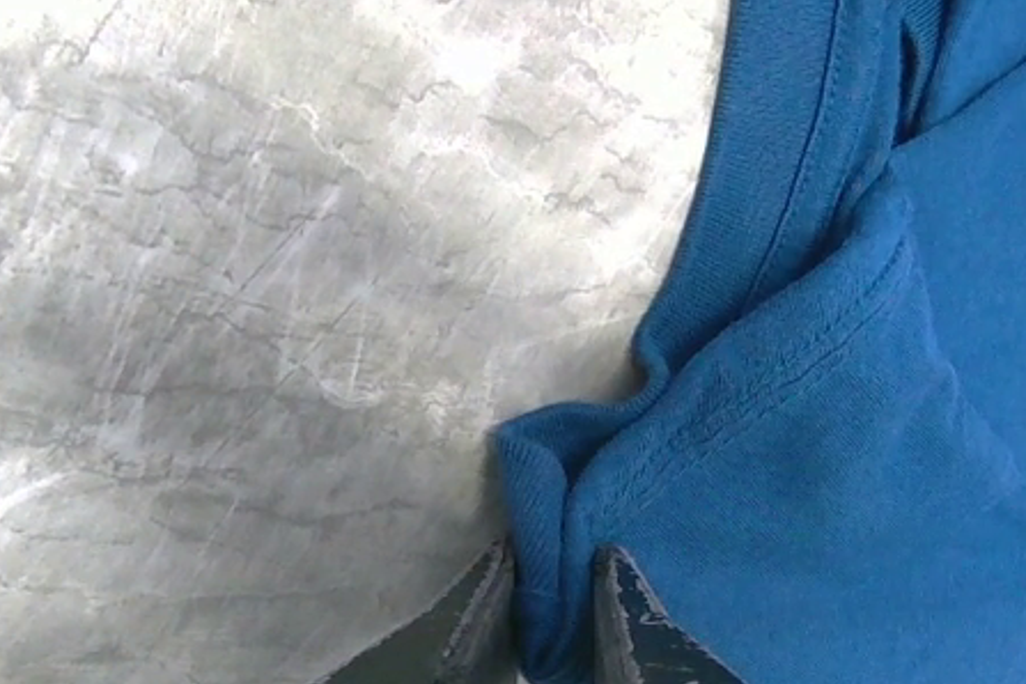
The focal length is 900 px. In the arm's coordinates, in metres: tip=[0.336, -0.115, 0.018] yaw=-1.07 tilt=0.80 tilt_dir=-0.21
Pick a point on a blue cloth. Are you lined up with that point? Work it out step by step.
Blue cloth: at (965, 455)
Spot straight below the gripper: (555, 562)
Offset right in the picture ~ 0.100 m
Offset up in the picture ~ 0.003 m
Picture right, in the arm's axes = (cos(yaw), sin(yaw)) = (cos(-1.07), sin(-1.07)) = (0.480, -0.877)
Picture up, in the arm's axes = (-sin(yaw), cos(yaw)) = (0.877, 0.480)
Move = offset right * picture right + offset up * picture up = 0.100 * (0.480, -0.877) + 0.003 * (0.877, 0.480) = (0.051, -0.086) m
Goal = tip + move = (0.336, -0.115) + (0.051, -0.086) = (0.387, -0.201) m
Length of the move = sqrt(0.051**2 + (-0.086)**2) = 0.100 m
Lined up (within 0.02 m)? 0.100 >= 0.02, so no
